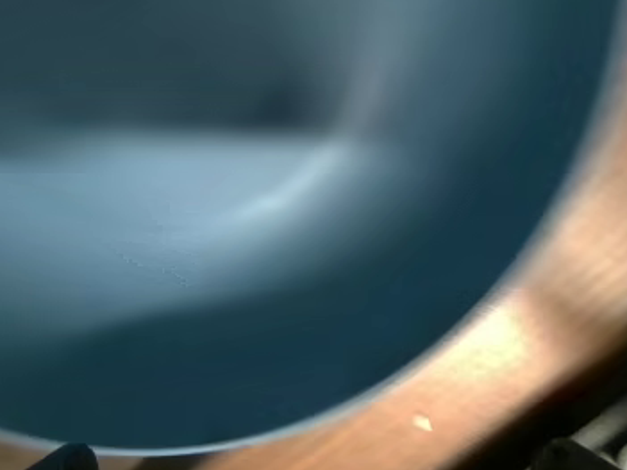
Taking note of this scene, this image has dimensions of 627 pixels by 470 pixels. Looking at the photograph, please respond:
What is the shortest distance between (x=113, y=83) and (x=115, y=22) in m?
0.015

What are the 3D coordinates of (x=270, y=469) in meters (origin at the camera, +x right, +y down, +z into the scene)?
(-0.016, 0.087, 0.212)

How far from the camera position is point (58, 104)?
155mm

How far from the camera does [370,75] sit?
0.158 m

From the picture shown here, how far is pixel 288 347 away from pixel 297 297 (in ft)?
0.049

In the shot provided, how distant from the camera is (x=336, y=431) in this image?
0.208 m

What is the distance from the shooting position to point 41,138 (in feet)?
0.515

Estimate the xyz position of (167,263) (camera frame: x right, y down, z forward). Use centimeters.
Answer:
(-4.3, 0.9, 17.0)

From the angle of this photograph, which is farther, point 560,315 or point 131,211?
point 560,315

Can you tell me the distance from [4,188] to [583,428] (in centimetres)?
20.7

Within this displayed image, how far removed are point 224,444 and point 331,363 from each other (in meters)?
0.033

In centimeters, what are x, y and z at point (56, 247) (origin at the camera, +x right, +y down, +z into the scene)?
(-7.2, 0.4, 16.2)

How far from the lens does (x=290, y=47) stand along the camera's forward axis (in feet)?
0.505

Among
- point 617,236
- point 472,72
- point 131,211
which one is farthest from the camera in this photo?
point 617,236

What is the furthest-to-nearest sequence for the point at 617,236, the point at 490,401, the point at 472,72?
the point at 490,401 → the point at 617,236 → the point at 472,72

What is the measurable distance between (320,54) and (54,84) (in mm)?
70

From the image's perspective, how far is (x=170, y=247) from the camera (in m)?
0.170

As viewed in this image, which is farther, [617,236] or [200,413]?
[617,236]

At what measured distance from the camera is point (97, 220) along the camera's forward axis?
16.5 centimetres

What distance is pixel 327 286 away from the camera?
0.159m

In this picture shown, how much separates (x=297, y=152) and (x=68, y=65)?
63 millimetres

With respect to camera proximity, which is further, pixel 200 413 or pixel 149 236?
pixel 149 236

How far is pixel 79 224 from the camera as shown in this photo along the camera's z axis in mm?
165
